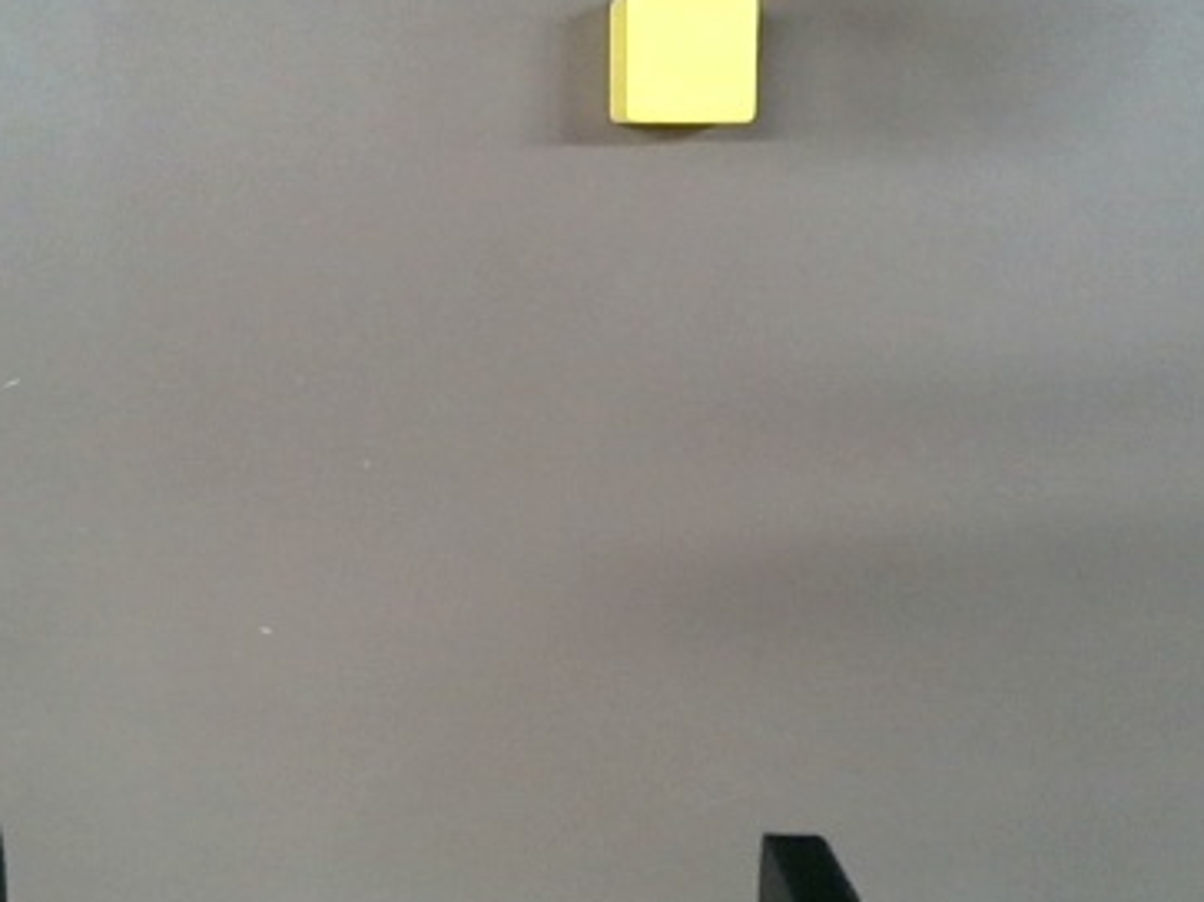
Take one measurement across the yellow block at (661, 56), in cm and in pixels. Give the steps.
True span ≈ 5.3 cm
Opposite edges: (611, 56), (754, 56)
Span in the image = 754 - 611 = 143 px
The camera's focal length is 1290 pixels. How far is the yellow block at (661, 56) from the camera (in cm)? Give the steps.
Depth = focal length * true span / span in the image = 1290 * 5.3 / 143 = 47.8 cm
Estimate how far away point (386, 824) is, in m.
0.593
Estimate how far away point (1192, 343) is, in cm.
56.2
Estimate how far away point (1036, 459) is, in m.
0.570
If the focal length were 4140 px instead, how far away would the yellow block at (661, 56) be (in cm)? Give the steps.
Depth = focal length * true span / span in the image = 4140 * 5.3 / 143 = 153.4 cm
